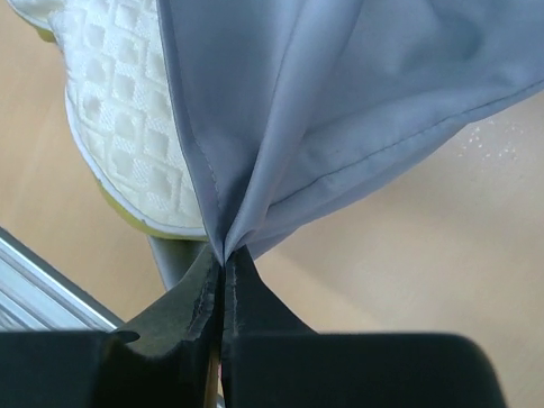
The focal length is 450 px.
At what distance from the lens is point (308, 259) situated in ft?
1.100

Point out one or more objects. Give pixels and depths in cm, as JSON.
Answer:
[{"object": "pillow", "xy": [111, 69], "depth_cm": 17.0}]

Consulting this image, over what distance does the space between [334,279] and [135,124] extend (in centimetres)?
21.2

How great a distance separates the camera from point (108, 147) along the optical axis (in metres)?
0.167

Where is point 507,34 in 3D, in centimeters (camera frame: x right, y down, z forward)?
(11.8, -8.5, 22.8)

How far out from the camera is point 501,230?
1.002 ft

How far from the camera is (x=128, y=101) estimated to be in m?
0.168

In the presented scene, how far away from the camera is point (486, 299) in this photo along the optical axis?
0.316 metres

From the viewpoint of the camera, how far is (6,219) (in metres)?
0.385

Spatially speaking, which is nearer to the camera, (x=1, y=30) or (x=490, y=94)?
(x=490, y=94)

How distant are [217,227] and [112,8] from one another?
0.354ft

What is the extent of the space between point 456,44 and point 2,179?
1.211 feet

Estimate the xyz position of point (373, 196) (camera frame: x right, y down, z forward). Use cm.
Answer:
(7.1, -0.6, 31.7)

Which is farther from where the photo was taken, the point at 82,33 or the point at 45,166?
the point at 45,166

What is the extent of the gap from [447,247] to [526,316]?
70mm

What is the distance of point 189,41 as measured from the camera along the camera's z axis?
17.2 centimetres

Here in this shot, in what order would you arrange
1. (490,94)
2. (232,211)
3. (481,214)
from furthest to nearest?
1. (481,214)
2. (490,94)
3. (232,211)

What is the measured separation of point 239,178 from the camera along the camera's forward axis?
5.71 inches
